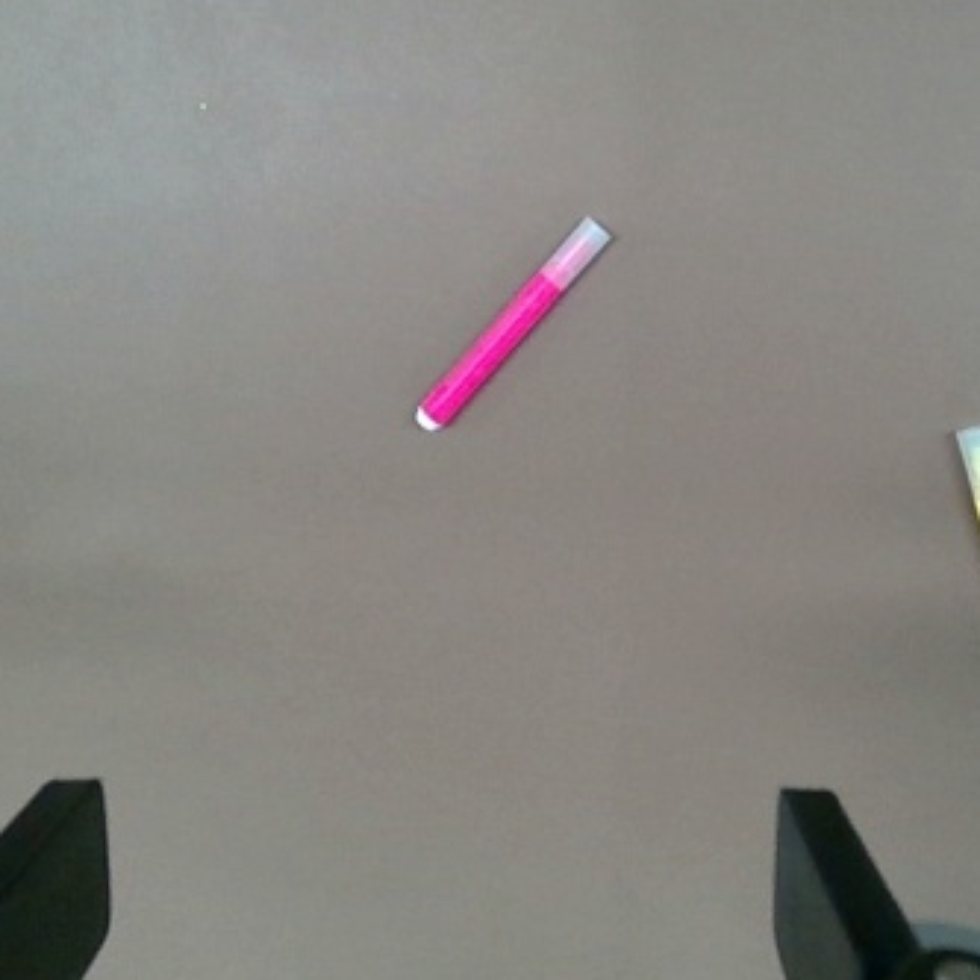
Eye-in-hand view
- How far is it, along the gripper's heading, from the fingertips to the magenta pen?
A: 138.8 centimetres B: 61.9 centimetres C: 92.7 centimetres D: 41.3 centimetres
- D
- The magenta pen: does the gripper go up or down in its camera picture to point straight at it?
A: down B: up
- B
